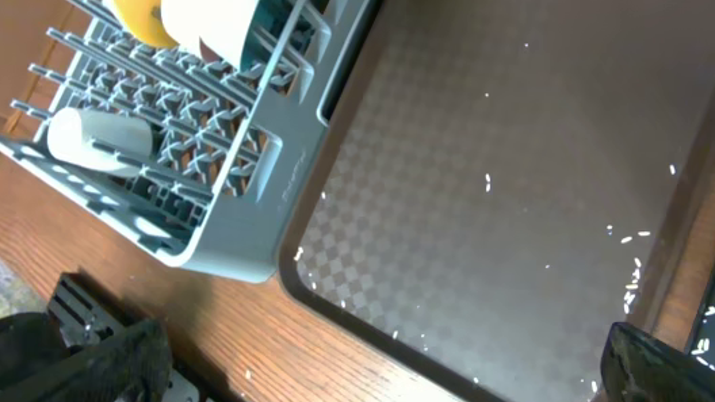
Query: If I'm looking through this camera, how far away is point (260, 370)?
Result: About 412 mm.
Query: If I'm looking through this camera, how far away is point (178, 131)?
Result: About 516 mm.
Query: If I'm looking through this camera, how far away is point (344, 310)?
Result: About 381 mm.
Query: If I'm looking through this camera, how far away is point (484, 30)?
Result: About 380 mm.
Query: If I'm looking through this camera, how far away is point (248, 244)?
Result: About 393 mm.
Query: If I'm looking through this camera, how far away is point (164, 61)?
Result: About 562 mm.
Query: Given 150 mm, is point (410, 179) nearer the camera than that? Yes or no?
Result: No.
